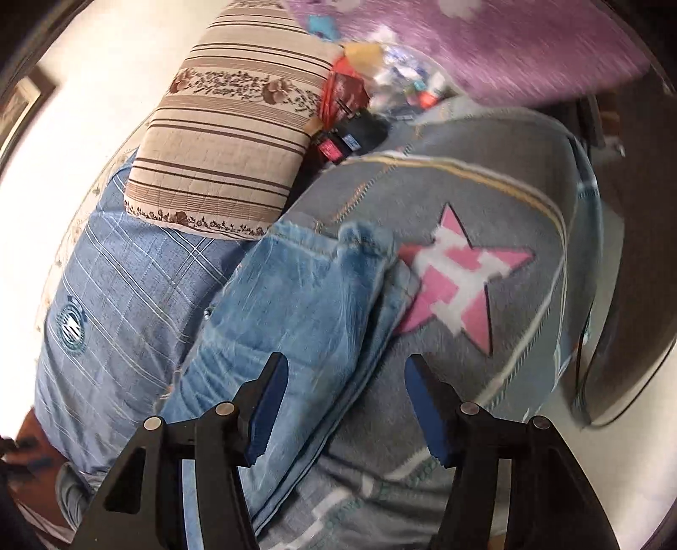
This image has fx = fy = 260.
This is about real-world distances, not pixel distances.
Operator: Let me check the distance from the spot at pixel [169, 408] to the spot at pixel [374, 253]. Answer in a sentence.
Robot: Measured point to point, the spot at pixel [169, 408] and the spot at pixel [374, 253] are 0.247 meters apart.
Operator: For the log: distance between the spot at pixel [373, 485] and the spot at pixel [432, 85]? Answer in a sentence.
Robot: From the spot at pixel [373, 485] to the spot at pixel [432, 85] it is 0.432 meters.
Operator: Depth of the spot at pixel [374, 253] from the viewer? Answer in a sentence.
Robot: From the viewpoint of this photo, the spot at pixel [374, 253] is 0.166 meters away.
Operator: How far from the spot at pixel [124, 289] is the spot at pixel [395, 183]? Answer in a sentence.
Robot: Taking depth into account, the spot at pixel [395, 183] and the spot at pixel [124, 289] are 0.600 meters apart.
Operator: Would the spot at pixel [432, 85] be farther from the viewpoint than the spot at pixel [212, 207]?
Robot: nope
